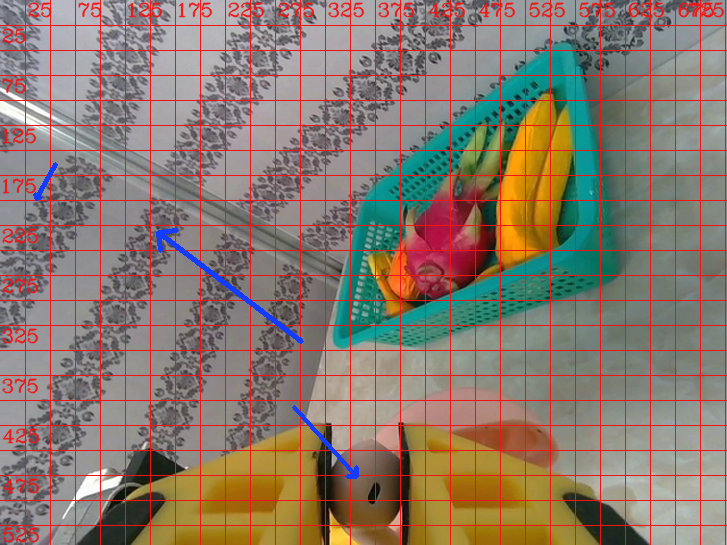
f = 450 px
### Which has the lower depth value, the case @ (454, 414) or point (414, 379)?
case @ (454, 414)

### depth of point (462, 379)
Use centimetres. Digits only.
50.1

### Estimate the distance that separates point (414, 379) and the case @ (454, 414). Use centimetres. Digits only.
48.1

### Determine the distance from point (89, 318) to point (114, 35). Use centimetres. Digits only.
39.5

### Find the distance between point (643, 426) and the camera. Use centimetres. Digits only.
32.9

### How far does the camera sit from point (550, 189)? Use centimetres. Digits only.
46.2

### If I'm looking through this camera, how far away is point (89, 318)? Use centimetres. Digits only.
66.5

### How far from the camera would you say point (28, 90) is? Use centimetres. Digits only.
67.3

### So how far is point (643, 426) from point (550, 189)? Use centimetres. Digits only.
24.3

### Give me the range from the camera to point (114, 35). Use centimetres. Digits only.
56.4

